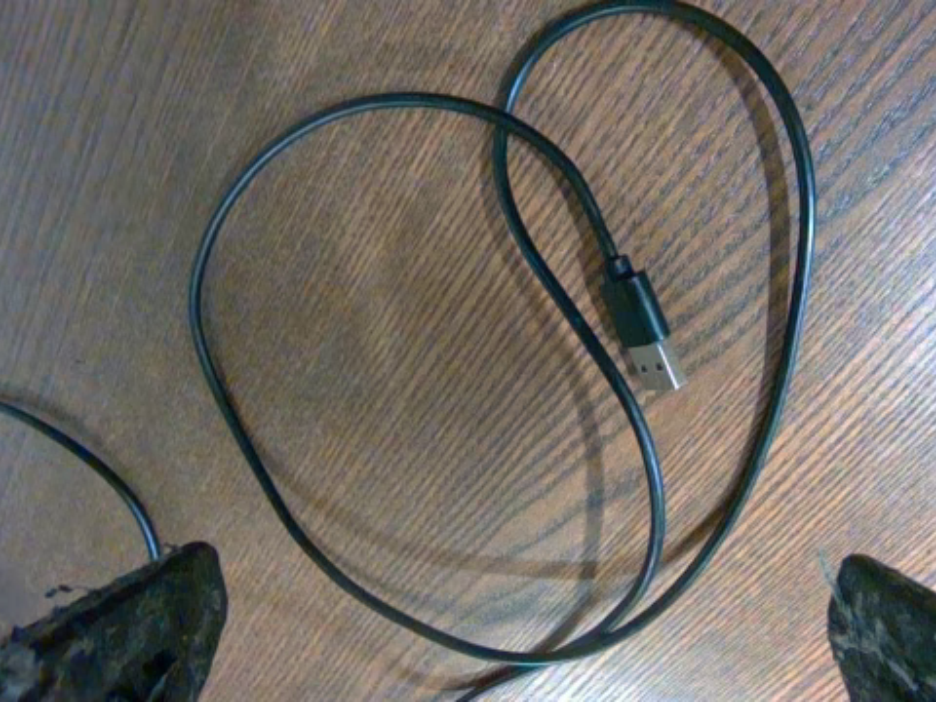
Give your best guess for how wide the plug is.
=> 0.5 inches
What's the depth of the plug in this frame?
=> 6.1 inches
